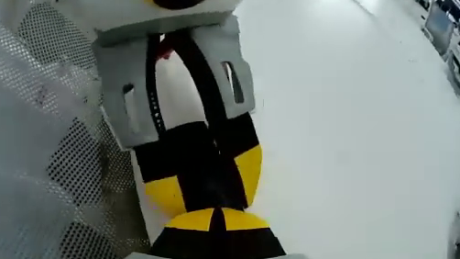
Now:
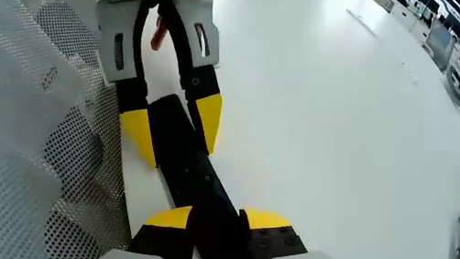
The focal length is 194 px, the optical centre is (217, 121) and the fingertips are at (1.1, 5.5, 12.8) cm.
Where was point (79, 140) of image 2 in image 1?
[85, 152]
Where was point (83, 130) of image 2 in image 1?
[88, 141]
